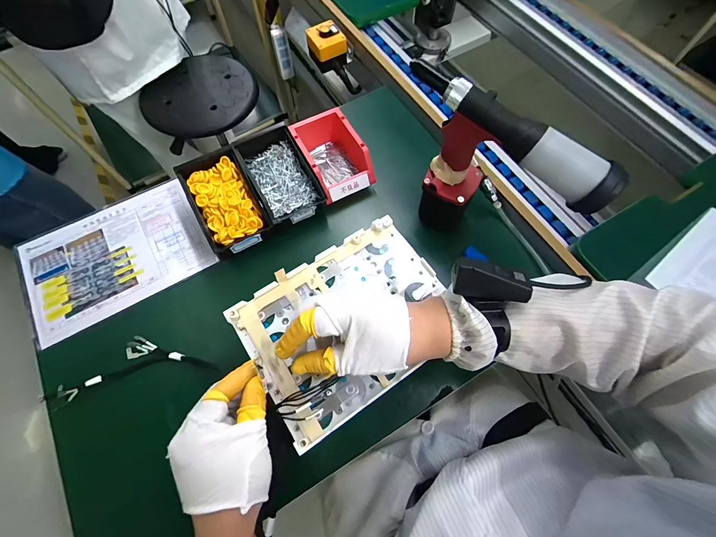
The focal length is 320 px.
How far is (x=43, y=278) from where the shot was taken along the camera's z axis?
0.556 meters

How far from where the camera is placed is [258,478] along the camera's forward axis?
0.935 ft

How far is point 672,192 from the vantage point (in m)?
0.683

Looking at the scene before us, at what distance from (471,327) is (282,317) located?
0.212m

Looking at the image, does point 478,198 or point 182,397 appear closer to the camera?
point 182,397

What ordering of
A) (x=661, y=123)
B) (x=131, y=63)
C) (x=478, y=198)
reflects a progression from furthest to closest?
(x=131, y=63)
(x=661, y=123)
(x=478, y=198)

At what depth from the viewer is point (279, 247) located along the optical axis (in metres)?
0.594

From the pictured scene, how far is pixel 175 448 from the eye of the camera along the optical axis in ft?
0.908

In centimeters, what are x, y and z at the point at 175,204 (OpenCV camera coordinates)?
(-34.5, -12.2, 61.2)

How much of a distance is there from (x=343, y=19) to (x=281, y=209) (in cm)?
54.5

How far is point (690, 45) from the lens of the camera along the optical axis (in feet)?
4.282

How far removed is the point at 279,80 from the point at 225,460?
141.3 centimetres

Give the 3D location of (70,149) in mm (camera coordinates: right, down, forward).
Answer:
(-1414, -586, 1597)

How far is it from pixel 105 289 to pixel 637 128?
114.1 cm

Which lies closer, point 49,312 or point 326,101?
point 49,312

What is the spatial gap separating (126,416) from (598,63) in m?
1.125

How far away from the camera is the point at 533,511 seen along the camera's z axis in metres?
0.326

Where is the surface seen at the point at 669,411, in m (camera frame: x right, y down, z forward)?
(0.264, 0.121, 0.276)

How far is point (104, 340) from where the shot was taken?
511mm

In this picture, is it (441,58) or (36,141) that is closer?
(441,58)

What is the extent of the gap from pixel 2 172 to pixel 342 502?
1174 mm

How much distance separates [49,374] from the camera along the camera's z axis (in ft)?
1.626

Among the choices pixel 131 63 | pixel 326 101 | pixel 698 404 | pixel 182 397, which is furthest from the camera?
pixel 326 101
